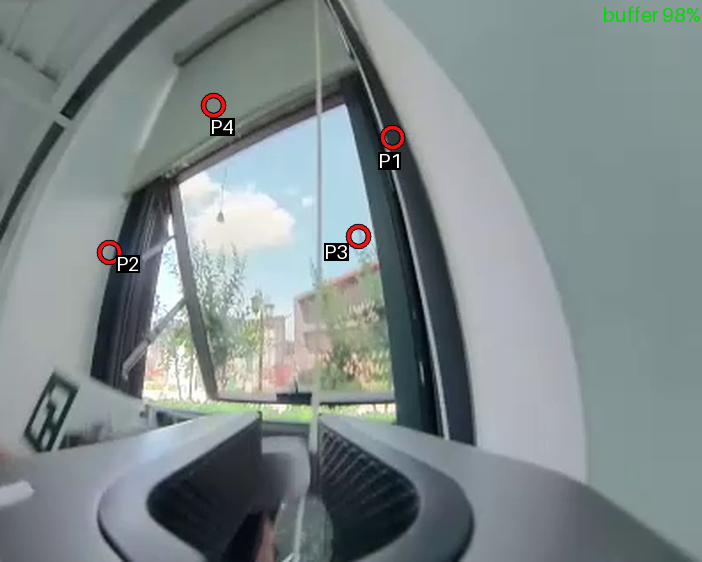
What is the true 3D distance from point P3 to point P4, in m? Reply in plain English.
The actual distance between point P3 and point P4 is close to 0.537 meters.
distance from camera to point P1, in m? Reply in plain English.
From the viewpoint of this photo, point P1 is 0.393 meters away.
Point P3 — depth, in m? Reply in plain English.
Relative to the camera, point P3 sits at a depth of 0.626 meters.
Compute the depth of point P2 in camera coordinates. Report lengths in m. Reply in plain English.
Along the camera's viewing axis, point P2 is 0.523 meters out.
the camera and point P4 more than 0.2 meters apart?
yes
